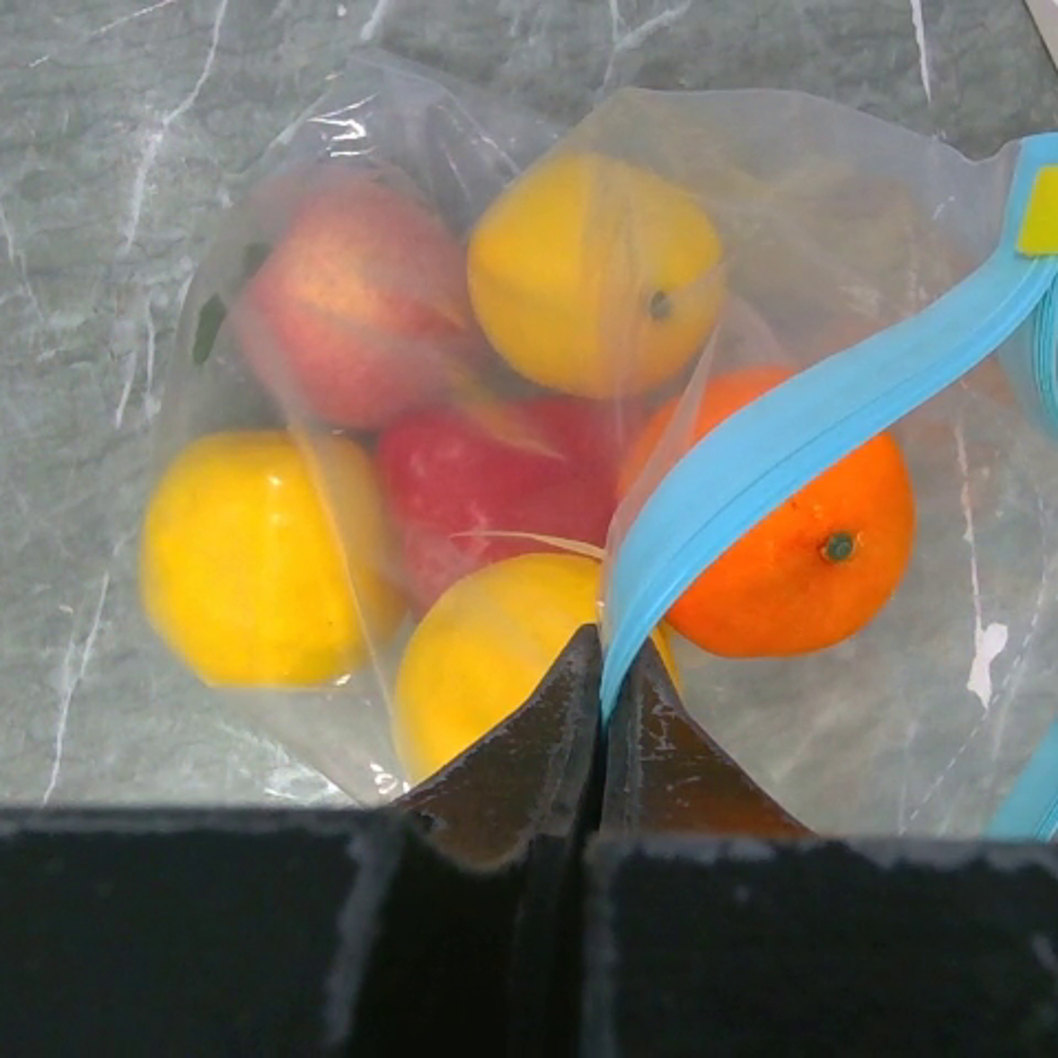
1. Give me the width of the lemon @ (x=267, y=596), please. (in millimetres)
63
2. Find the depth of the lemon @ (x=267, y=596). (in millimetres)
252
